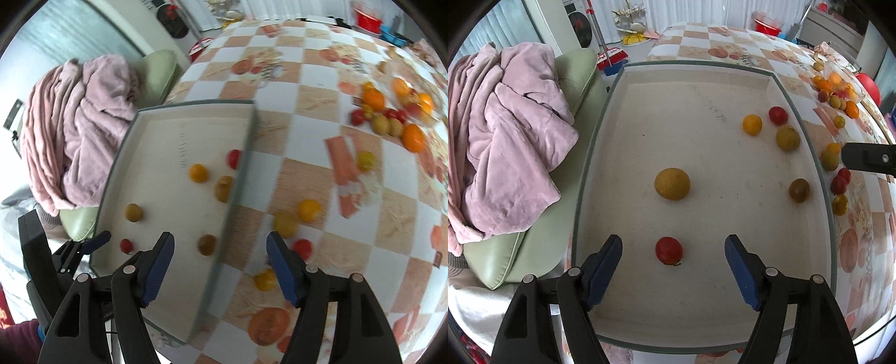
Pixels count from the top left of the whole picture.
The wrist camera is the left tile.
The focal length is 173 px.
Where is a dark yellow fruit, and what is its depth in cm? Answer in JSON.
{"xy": [207, 244], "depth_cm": 17.0}
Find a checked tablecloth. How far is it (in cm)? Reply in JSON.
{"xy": [308, 95], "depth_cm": 19.0}
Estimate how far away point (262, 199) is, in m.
0.18
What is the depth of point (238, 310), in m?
0.15
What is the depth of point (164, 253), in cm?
9.5
